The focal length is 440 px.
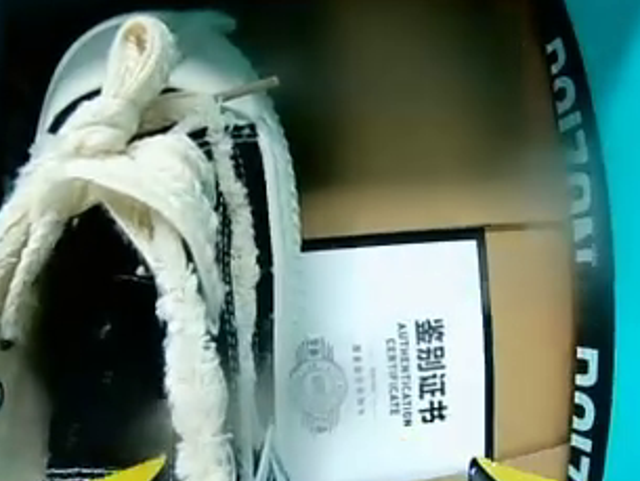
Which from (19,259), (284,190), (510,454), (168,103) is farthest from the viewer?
(510,454)

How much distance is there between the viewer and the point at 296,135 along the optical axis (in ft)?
0.625

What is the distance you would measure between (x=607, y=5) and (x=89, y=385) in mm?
248

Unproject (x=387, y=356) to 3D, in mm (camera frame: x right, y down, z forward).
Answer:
(29, 49, 185)

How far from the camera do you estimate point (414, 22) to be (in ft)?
0.653

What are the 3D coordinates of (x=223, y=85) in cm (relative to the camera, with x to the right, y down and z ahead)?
(-3.1, -5.1, 13.4)

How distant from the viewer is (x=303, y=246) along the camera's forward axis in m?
0.187

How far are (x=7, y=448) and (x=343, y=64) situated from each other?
0.198 meters

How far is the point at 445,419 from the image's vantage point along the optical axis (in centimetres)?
18.3

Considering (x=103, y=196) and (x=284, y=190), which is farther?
(x=284, y=190)

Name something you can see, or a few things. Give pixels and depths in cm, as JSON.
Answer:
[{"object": "shoe", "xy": [145, 339], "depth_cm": 11.2}]

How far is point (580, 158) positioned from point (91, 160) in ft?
0.647

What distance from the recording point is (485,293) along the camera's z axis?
0.190 meters

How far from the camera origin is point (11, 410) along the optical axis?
0.310ft

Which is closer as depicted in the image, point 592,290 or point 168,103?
point 168,103

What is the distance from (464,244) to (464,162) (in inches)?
1.49

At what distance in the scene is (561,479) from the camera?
0.181 metres

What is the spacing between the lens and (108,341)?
110 millimetres
